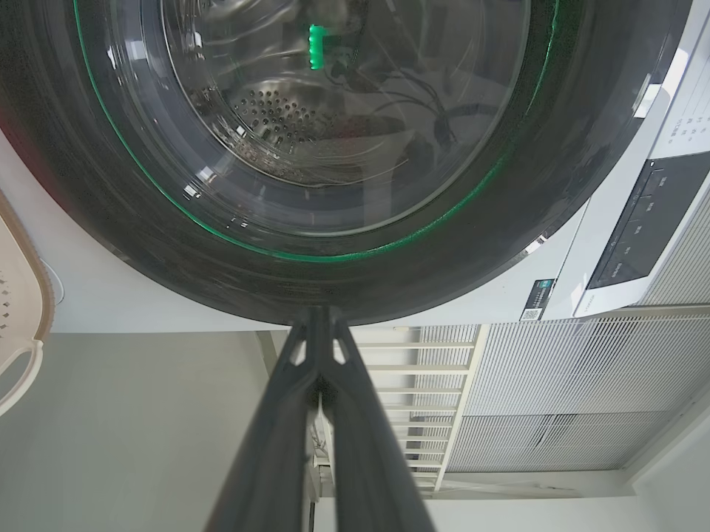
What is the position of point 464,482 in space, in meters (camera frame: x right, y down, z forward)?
(0.688, 1.370, 2.254)

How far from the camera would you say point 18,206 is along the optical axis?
33.6cm

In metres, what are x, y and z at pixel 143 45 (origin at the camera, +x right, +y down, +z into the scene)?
(-0.177, -0.186, 0.287)

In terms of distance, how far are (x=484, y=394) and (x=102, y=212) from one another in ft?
6.358

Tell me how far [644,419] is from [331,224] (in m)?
2.478

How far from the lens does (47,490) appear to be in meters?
0.537

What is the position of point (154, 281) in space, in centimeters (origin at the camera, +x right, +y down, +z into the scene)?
(-20.6, 1.5, 35.1)

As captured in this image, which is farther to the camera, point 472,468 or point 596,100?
point 472,468

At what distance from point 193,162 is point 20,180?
17.5 cm

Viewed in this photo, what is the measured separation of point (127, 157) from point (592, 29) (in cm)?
36.9

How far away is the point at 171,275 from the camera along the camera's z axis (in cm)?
34.9

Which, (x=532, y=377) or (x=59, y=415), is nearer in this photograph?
(x=59, y=415)

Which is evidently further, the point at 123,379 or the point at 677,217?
the point at 123,379

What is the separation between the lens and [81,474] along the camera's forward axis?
62.2cm

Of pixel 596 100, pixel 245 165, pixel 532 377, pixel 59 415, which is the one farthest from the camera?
pixel 532 377

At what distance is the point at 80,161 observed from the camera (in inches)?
11.23

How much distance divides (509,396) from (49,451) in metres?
1.917

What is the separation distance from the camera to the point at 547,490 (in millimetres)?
2240

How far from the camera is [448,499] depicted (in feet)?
7.098

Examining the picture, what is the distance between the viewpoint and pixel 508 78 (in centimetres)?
29.7

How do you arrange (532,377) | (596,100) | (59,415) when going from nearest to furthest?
(596,100), (59,415), (532,377)

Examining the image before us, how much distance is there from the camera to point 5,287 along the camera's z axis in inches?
13.96

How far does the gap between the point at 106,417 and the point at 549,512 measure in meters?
2.486
